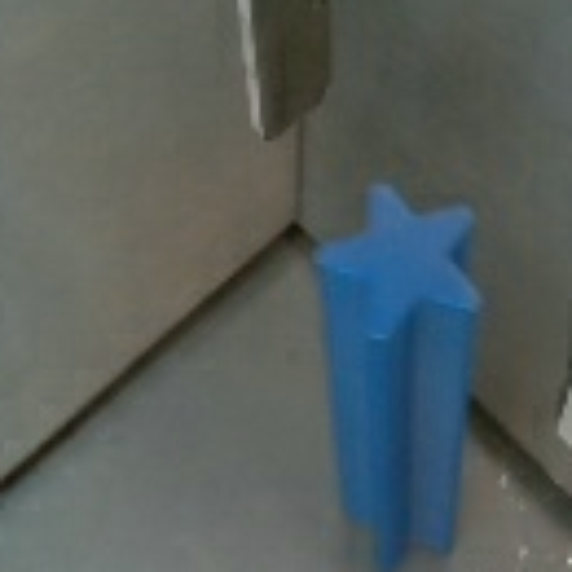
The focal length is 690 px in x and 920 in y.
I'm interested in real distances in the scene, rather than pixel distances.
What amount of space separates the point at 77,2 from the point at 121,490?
0.481 ft

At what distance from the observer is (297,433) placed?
0.913ft

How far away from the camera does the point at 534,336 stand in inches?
9.85

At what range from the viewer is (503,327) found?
0.26 metres

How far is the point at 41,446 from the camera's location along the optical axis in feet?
0.95

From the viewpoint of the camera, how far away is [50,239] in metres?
0.29

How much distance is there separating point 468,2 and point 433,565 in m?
0.17

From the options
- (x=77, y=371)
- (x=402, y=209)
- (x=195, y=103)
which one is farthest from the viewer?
(x=195, y=103)

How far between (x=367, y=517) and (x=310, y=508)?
0.083 feet

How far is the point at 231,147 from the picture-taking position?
32.1 cm

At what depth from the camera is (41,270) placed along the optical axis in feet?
0.94

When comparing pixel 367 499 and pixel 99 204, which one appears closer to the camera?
pixel 367 499

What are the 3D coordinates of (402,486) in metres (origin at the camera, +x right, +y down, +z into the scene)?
(0.038, 0.048, 0.216)

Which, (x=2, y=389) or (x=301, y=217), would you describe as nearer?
(x=2, y=389)

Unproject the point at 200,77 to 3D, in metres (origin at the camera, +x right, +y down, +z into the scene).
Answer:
(-0.036, -0.068, 0.316)

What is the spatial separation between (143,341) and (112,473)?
4.4cm

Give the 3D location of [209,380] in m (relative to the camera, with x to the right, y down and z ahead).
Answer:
(-0.032, 0.031, 0.298)

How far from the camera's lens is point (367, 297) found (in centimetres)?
18.1

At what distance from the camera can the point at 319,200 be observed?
32.6cm

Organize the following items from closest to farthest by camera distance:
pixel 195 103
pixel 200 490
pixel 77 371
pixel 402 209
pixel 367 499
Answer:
pixel 402 209 < pixel 367 499 < pixel 200 490 < pixel 77 371 < pixel 195 103

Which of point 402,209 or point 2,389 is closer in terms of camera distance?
point 402,209

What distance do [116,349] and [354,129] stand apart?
12.5 centimetres

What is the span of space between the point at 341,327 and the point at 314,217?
13.7 cm
